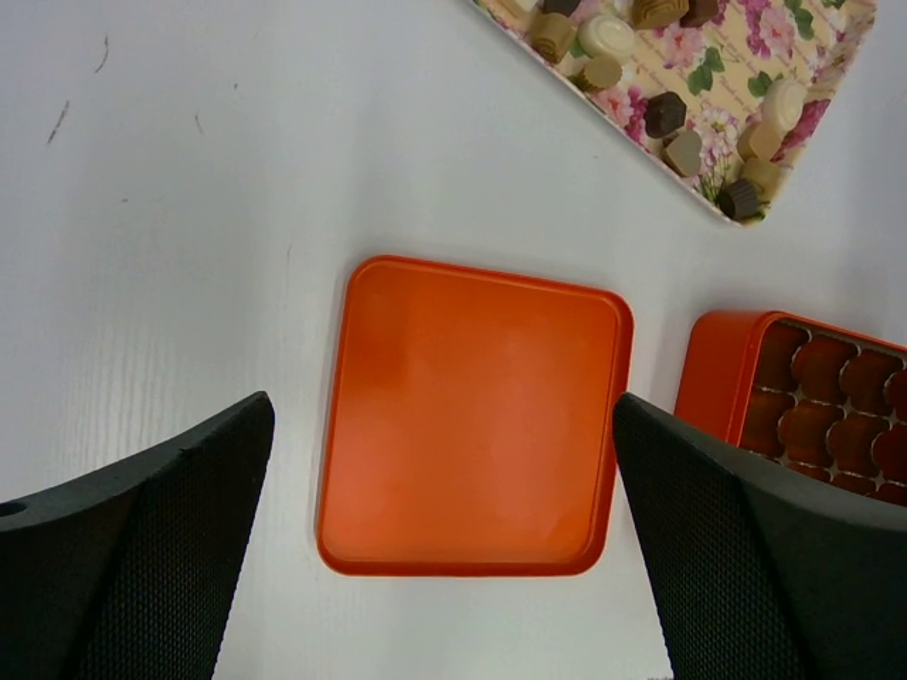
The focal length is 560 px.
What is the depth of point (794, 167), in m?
0.403
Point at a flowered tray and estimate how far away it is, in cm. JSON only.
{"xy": [723, 64], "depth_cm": 37.7}
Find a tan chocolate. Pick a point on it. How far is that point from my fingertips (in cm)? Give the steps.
Where the fingertips would meet: at (442, 411), depth ≈ 14.9 cm
Tan chocolate: at (682, 155), depth ≈ 35.9 cm
Forward = object depth - fingertip depth = 35.9 - 14.9 = 21.0 cm
Right of the fingertips ≈ 15.1 cm
Down from the fingertips ≈ -14.0 cm
Straight-line distance = sqrt(forward^2 + right^2 + down^2) = sqrt(21.0^2 + 15.1^2 + (-14.0)^2) = 29.4 cm
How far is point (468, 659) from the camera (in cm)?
35.1
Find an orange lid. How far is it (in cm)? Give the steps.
Location: (471, 466)
Opposite edges: (455, 573), (494, 273)
Size in pixels = sqrt((494 - 455)^2 + (573 - 273)^2) = 303 px
Real size ≈ 18.7 cm
Depth = focal length * real size / size in pixels = 560 * 18.7 / 303 = 34.6 cm
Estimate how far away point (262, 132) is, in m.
0.300
